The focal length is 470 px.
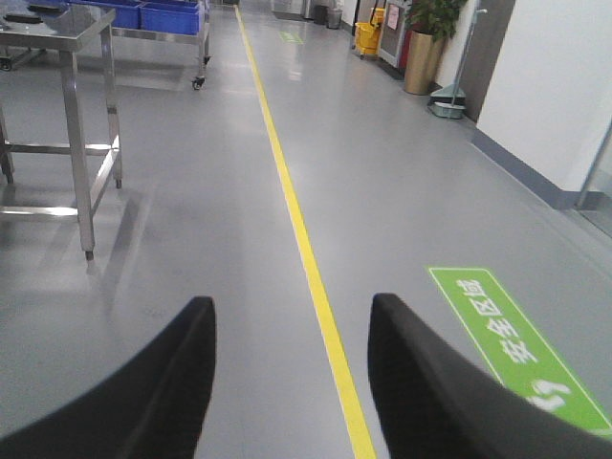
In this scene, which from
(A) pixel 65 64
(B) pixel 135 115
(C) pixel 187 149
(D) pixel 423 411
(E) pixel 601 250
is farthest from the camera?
(B) pixel 135 115

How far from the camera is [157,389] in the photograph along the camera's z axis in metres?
0.07

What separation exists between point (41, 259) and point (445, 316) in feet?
4.76

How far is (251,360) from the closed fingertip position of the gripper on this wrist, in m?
1.36

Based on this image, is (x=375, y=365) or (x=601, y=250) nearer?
(x=375, y=365)

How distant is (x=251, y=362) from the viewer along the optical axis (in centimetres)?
139.6

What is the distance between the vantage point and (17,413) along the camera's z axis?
116.3cm

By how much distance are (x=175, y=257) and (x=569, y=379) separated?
55.13 inches

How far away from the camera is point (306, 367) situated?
4.609 ft

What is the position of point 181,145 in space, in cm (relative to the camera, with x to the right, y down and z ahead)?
(-65.7, -35.9, 272.6)

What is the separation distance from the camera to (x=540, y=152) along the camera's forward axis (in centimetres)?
275.2

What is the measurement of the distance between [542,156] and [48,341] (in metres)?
2.63

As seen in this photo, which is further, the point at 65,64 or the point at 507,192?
the point at 507,192

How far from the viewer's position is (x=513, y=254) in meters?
2.13

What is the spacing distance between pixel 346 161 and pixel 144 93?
64.22 inches

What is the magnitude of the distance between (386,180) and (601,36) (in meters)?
1.26

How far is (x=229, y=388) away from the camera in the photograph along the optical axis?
1.31 m

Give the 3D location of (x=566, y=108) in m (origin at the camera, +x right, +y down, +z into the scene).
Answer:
(1.471, -0.539, 2.580)

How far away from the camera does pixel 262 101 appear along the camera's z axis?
3649 millimetres

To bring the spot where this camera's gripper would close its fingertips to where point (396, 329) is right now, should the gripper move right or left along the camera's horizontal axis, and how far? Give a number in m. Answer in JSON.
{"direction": "right", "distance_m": 0.021}

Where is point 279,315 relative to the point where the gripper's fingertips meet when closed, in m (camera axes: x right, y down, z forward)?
(-0.052, 0.331, 1.469)

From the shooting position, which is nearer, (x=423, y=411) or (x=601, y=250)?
(x=423, y=411)

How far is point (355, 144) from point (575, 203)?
1306 millimetres

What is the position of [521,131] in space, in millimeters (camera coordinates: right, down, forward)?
(1389, -469, 2917)

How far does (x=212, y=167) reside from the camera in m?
2.52

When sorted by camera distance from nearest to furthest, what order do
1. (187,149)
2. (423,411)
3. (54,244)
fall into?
(423,411), (54,244), (187,149)

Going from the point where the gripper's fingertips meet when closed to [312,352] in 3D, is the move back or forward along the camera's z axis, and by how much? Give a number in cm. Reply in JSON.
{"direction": "forward", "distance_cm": 134.2}
